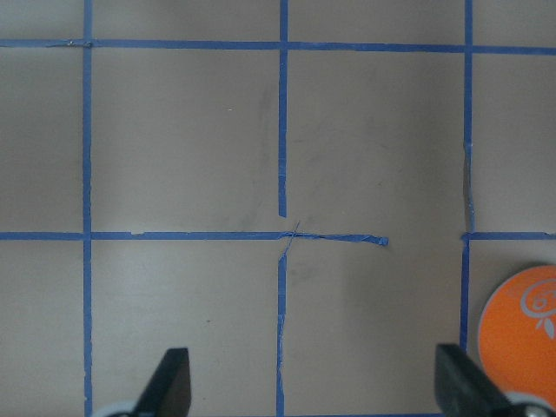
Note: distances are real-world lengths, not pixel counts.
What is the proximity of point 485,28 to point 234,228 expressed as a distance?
16.07 inches

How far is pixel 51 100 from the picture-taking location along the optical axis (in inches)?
19.60

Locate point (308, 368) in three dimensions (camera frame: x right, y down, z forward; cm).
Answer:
(3.8, 20.5, 52.0)

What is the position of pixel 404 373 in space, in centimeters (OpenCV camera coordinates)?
(16.3, 21.4, 52.5)

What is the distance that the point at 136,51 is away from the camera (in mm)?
499

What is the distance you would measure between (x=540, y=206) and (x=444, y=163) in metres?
0.14

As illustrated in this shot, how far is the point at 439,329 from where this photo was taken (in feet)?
1.72

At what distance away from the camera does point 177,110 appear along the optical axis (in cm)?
50.3

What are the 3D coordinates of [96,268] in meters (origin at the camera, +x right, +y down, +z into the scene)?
(-0.229, 0.073, 0.507)

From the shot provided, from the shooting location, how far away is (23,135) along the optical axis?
1.634 feet

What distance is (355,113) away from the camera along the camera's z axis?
51.0 centimetres

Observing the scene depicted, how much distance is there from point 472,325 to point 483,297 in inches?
1.54

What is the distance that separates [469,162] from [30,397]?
636 mm

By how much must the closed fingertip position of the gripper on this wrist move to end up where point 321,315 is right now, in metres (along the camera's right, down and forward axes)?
(0.043, 0.078, 0.358)

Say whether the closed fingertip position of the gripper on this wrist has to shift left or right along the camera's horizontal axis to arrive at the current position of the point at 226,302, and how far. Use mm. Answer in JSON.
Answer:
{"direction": "left", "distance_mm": 79}

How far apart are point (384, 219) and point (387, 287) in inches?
3.45

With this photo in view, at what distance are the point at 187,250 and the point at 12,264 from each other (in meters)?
0.22

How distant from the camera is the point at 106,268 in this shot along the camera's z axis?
1.664 ft

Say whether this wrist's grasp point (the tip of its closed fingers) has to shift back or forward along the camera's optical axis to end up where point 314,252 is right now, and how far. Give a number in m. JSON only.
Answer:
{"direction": "forward", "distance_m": 0.355}

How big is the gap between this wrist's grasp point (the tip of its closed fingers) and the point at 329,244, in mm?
359

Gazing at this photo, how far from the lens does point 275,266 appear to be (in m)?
0.51

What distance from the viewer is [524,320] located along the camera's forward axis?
442mm
